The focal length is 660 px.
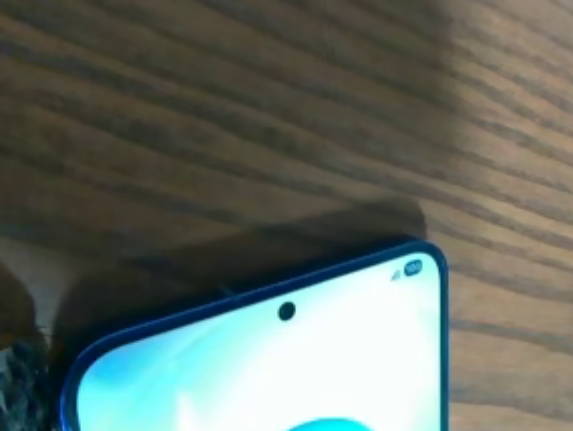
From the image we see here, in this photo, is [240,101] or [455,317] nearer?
[240,101]

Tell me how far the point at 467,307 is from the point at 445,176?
33 millimetres

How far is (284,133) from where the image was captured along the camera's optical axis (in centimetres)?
11.5

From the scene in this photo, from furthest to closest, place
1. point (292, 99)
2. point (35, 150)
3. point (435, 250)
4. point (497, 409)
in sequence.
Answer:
point (497, 409), point (435, 250), point (292, 99), point (35, 150)

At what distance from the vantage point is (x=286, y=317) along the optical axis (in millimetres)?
117

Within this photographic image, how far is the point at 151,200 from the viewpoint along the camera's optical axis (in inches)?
4.14

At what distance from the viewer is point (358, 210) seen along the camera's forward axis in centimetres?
12.8

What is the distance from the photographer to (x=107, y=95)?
0.098 metres

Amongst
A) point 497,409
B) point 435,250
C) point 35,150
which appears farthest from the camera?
point 497,409

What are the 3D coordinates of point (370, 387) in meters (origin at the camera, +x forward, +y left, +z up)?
(0.129, -0.017, -0.033)

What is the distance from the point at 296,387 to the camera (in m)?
0.119

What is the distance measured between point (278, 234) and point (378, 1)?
0.047 meters

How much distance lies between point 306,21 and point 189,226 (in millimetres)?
41

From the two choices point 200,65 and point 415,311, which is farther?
point 415,311

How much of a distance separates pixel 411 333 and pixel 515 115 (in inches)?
2.21

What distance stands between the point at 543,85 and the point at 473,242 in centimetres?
4.1

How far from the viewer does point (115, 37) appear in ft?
0.316

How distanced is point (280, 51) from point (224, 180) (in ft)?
0.079

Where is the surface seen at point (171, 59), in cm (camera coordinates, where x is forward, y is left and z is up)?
(10.2, 1.8, 2.4)

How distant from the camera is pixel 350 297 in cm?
12.3

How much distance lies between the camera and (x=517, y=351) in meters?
0.166

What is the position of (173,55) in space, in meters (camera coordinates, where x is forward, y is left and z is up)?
(0.102, 0.017, 0.025)
